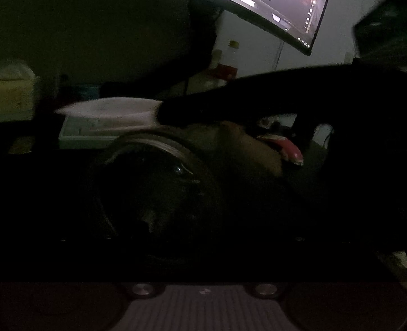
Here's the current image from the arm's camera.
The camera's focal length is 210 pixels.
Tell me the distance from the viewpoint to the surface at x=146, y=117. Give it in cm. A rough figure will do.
Approximately 14 cm.
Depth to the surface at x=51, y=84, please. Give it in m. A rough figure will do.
Approximately 0.39 m.
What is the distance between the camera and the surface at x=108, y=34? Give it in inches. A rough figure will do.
Approximately 16 in.
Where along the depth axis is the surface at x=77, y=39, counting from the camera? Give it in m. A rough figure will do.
Approximately 0.37 m.
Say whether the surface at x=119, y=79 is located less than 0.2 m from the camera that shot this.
No.
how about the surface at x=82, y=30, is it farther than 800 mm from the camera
No.
